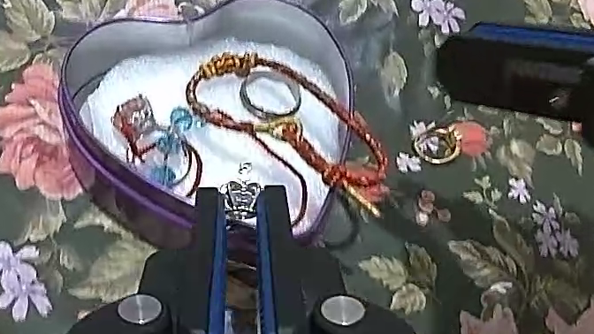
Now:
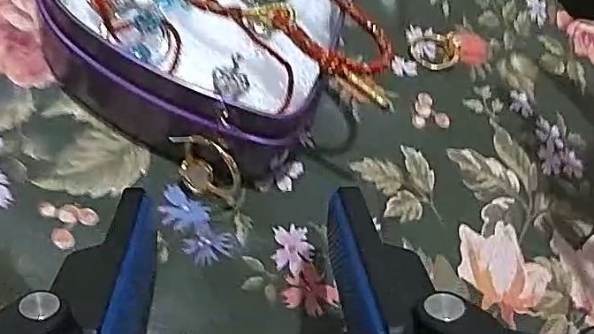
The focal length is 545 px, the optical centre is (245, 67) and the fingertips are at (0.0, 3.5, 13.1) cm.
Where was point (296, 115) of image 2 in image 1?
[310, 231]
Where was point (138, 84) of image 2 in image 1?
[163, 205]
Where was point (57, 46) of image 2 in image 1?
[85, 164]
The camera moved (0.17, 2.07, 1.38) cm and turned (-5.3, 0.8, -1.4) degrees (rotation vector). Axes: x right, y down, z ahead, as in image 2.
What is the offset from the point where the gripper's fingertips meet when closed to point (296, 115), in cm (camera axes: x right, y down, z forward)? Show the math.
In image 1: (310, 231)
Lens distortion: too large to triangulate
Depth by eye ≈ 13.8 cm
Right of the camera = (x − centre x) × depth / focal length = (296 − 245) × 13.8 / 545 = 1.3 cm
Down from the camera = (y − centre y) × depth / focal length = (115 − 67) × 13.8 / 545 = 1.2 cm
From the fingertips = (right, down, depth) − fingertips = (1.3, 1.2, 13.8) − (0.0, 3.5, 13.1) = (1.3, -2.3, 0.7) cm
If I closed now, would that point be between the fingertips? no
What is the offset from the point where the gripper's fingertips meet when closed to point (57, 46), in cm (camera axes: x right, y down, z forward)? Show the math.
In image 1: (85, 164)
Lens distortion: too large to triangulate
Depth by eye ≈ 15.3 cm
Right of the camera ≈ -5.5 cm
Down from the camera ≈ -0.6 cm
From the fingertips = (right, down, depth) − fingertips = (-5.5, -0.6, 15.3) − (0.0, 3.5, 13.1) = (-5.5, -4.1, 2.2) cm
If I closed now, would that point be between the fingertips? no
